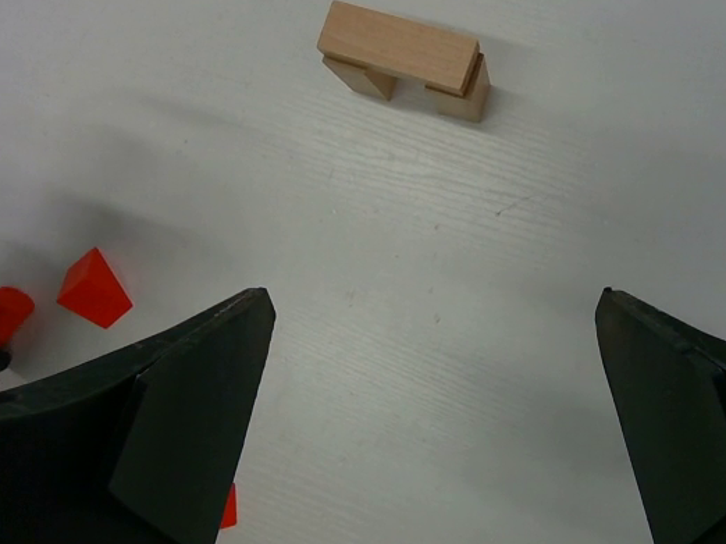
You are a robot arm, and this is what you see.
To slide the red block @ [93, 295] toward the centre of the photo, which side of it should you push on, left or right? left
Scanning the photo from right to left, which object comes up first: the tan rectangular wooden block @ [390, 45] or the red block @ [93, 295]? the tan rectangular wooden block
